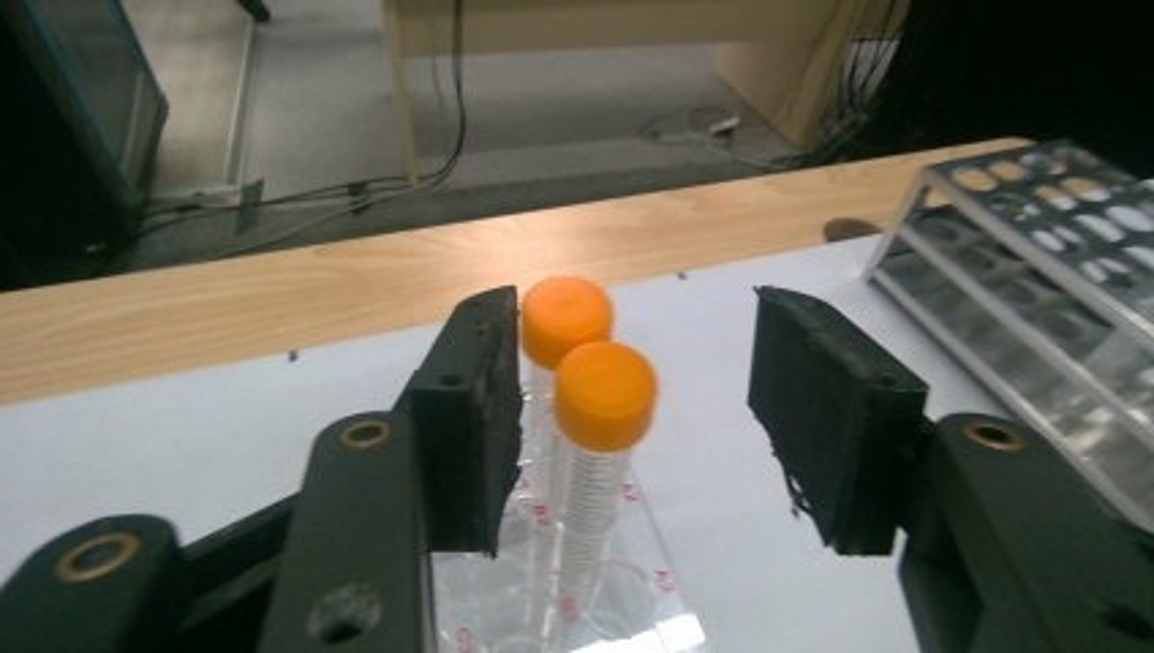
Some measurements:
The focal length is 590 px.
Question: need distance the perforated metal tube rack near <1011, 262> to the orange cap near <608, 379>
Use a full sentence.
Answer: From the perforated metal tube rack near <1011, 262> to the orange cap near <608, 379> it is 260 mm.

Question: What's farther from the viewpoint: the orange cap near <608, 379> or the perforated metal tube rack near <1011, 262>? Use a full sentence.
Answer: Of the pair the orange cap near <608, 379> and the perforated metal tube rack near <1011, 262>, the one farther out is the perforated metal tube rack.

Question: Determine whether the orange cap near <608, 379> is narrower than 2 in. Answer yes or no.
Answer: Yes

